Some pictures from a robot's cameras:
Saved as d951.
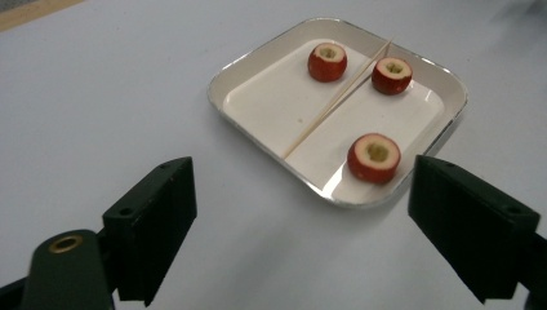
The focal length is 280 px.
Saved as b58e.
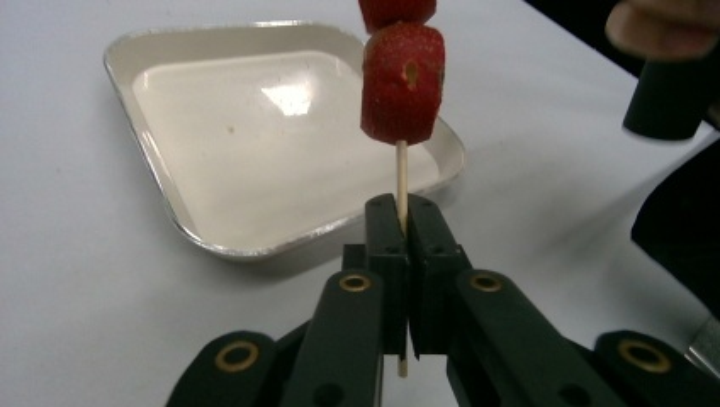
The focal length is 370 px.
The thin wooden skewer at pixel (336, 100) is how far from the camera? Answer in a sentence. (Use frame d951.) Measured from the camera, the thin wooden skewer at pixel (336, 100) is 218 millimetres away.
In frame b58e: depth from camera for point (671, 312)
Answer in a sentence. Point (671, 312) lies at roughly 190 millimetres from the camera.
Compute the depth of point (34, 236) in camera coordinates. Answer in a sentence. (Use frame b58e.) The z-distance from the camera to point (34, 236) is 132 millimetres.
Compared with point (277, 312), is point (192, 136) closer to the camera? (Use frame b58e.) no
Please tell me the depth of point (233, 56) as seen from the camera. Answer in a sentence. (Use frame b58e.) The camera is separated from point (233, 56) by 225 millimetres.
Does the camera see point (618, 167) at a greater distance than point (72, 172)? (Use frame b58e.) yes
